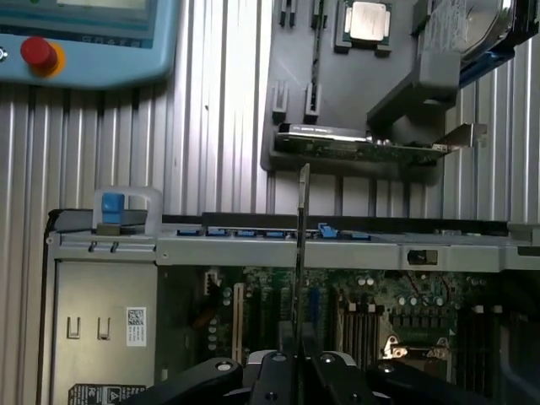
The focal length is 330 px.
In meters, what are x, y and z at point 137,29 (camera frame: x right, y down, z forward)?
(-0.142, -0.190, 0.352)

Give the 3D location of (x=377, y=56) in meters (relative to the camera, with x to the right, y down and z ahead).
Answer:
(0.125, -0.173, 0.379)

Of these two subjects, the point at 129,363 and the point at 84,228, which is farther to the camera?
the point at 84,228

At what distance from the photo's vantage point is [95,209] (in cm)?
23.0

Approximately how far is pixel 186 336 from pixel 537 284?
13.38 inches

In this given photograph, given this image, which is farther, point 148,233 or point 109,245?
point 148,233

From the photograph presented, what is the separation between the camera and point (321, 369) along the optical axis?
100 mm

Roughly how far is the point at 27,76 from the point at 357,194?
38.1 centimetres

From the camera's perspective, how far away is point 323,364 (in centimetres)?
10.3

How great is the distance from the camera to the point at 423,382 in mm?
92

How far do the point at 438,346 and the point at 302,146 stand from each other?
0.266m

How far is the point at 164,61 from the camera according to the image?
1.144ft

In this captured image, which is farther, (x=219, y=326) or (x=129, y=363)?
(x=219, y=326)

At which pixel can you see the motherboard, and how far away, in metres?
[371, 304], 0.354 metres

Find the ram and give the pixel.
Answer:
(301,245)

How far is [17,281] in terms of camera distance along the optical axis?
377 mm

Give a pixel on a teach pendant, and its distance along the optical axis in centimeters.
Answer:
(83, 42), 34.7 centimeters

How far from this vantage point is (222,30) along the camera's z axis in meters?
0.388

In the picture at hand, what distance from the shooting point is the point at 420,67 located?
0.797 feet

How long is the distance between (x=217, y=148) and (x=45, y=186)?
0.670 feet
